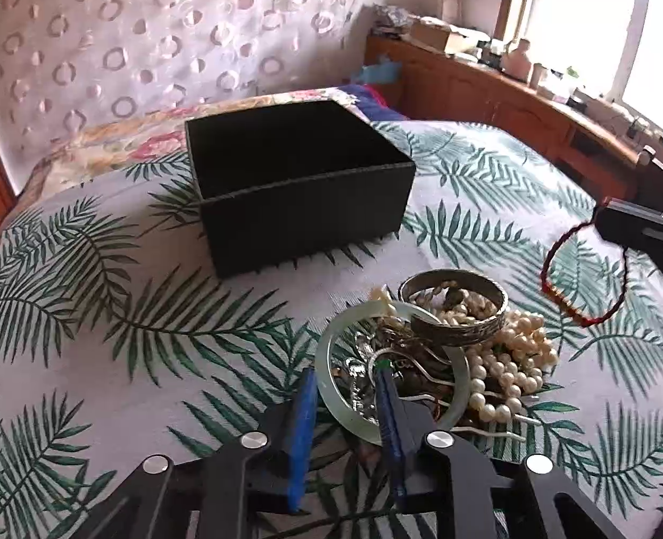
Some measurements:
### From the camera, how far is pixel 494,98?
1.225 m

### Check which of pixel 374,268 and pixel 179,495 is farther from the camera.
pixel 374,268

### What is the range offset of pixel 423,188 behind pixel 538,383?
0.143 m

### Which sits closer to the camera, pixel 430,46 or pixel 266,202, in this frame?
pixel 266,202

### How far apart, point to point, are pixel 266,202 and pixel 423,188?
0.164 m

